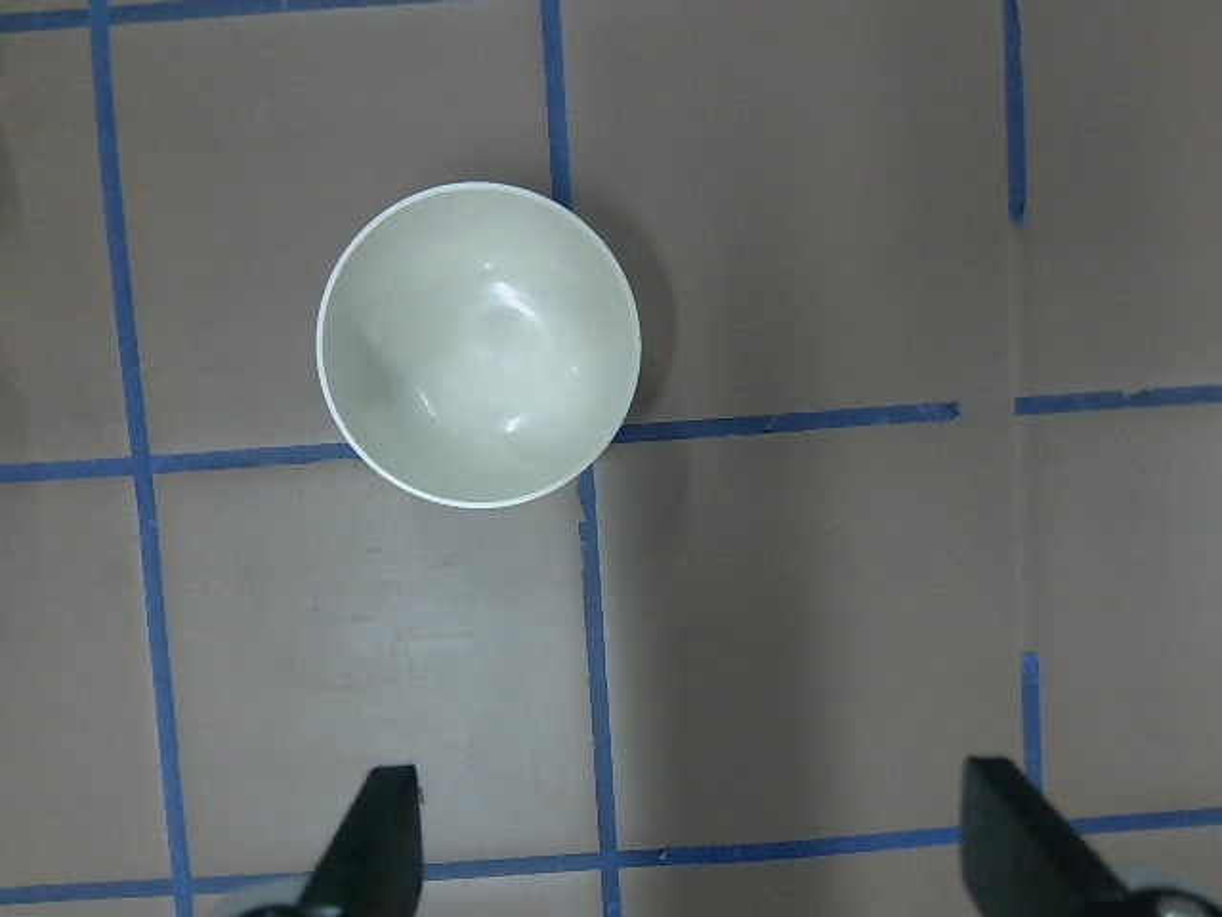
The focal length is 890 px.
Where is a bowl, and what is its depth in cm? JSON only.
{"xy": [478, 342], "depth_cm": 47.4}
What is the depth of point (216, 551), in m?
0.48
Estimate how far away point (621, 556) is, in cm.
48.5
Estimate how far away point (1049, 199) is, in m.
0.47
